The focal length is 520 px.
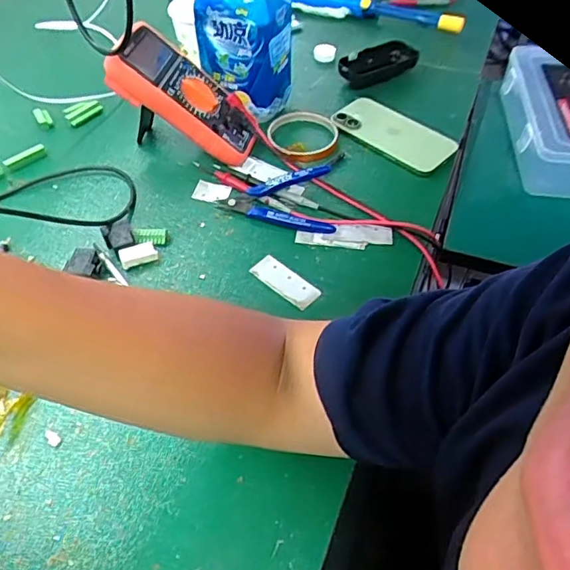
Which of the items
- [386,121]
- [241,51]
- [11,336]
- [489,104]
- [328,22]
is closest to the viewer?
[11,336]

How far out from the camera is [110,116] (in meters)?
0.653

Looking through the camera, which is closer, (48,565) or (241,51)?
(48,565)

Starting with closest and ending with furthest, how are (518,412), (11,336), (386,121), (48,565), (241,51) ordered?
(11,336)
(518,412)
(48,565)
(241,51)
(386,121)

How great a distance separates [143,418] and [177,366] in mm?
37

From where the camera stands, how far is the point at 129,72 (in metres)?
0.519

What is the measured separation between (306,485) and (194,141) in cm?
38.9

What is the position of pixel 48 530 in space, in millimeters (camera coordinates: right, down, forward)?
(-163, 169, 359)

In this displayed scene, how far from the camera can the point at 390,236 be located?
525mm

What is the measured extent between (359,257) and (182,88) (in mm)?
261

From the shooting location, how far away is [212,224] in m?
0.540

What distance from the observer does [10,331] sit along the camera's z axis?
8.44 inches

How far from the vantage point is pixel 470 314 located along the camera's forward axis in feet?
0.918

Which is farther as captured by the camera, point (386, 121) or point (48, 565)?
point (386, 121)

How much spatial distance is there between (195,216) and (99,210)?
102mm

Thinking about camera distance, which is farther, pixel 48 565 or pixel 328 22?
pixel 328 22

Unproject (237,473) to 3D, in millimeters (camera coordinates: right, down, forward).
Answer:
(-35, 138, 382)

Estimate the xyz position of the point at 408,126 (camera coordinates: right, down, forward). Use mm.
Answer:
(149, -190, 626)

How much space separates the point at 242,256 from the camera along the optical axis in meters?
0.515

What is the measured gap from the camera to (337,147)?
2.000 ft

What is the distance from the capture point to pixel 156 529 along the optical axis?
0.358 metres

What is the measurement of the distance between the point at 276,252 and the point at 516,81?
420 millimetres

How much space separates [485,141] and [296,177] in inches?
10.23
